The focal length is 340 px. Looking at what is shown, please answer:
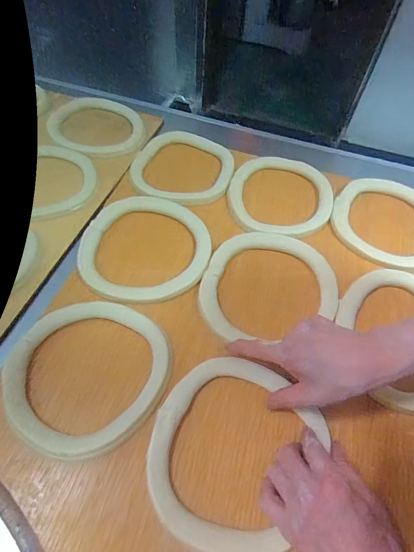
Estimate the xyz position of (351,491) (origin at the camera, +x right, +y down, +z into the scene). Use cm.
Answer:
(11.8, 17.7, 28.0)

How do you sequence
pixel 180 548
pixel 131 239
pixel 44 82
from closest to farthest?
1. pixel 180 548
2. pixel 131 239
3. pixel 44 82

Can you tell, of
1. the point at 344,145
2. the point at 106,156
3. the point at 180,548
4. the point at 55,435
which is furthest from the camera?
the point at 344,145

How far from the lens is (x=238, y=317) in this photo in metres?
0.43

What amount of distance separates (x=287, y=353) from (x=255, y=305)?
0.383ft

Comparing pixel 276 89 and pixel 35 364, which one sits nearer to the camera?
pixel 35 364

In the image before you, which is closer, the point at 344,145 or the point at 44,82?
the point at 44,82

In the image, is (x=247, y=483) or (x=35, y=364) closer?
(x=247, y=483)

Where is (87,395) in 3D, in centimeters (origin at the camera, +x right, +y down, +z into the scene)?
(-13.2, 13.1, 37.8)

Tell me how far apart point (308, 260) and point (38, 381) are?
373 millimetres

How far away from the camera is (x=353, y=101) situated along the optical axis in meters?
1.84

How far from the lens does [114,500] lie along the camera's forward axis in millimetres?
321

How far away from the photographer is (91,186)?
55.9 cm

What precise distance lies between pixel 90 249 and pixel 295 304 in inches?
11.38

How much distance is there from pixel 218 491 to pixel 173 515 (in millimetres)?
46

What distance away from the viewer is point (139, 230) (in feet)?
1.66

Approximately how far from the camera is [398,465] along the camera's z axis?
0.35 metres

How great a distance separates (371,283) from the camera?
469mm

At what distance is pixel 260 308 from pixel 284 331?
0.138 ft

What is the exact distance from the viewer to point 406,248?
20.24 inches

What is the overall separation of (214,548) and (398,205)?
1.776 ft

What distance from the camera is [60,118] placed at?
0.65m

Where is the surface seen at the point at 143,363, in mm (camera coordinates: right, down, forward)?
(-72, 101, 393)
